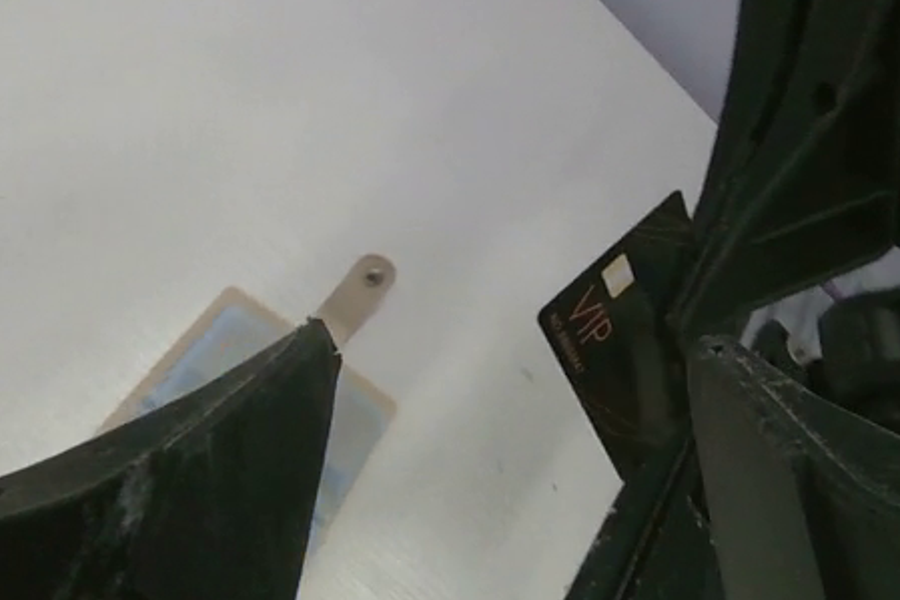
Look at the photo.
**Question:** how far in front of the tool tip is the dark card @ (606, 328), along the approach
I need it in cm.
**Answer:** 4.4 cm

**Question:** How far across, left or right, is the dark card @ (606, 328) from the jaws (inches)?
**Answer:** Right by 0.9 in

